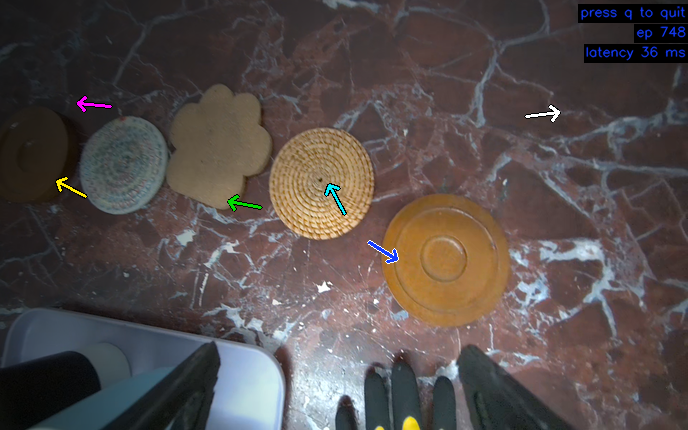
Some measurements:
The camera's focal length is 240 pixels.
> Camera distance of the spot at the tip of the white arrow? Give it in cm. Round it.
23
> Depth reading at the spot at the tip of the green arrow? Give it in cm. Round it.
25
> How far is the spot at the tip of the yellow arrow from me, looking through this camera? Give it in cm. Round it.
28
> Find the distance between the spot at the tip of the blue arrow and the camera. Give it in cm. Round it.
22
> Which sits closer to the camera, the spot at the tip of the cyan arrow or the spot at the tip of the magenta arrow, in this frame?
spot at the tip of the cyan arrow
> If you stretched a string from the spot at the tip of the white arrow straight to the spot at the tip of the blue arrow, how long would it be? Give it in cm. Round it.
20
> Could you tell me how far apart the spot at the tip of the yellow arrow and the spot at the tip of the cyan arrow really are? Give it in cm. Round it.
31
